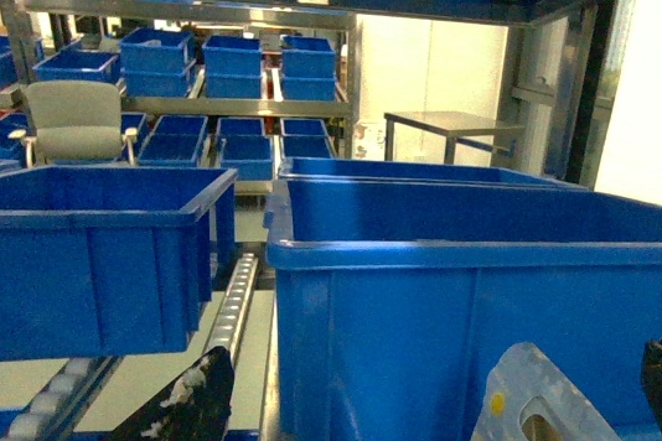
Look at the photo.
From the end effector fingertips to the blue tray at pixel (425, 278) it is 9.4 inches.
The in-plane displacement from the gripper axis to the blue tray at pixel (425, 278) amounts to 0.4 inches to the right and 4.7 inches down.
